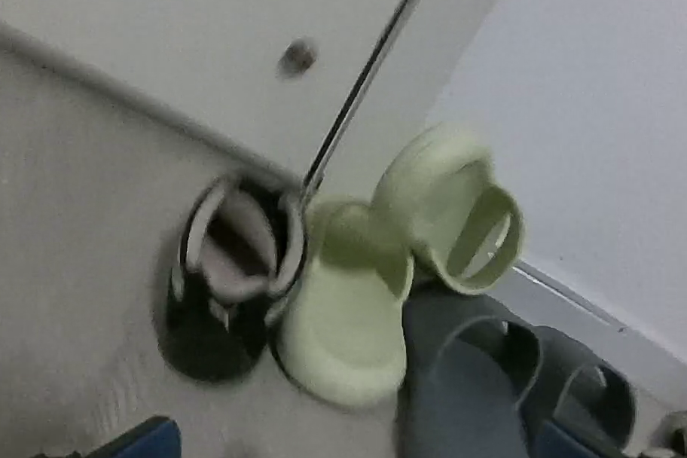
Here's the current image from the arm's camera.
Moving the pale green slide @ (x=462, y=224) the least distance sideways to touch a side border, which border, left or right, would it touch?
right
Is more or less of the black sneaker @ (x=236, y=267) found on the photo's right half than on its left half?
less
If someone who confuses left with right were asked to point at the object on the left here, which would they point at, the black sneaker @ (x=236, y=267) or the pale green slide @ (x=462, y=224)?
the pale green slide
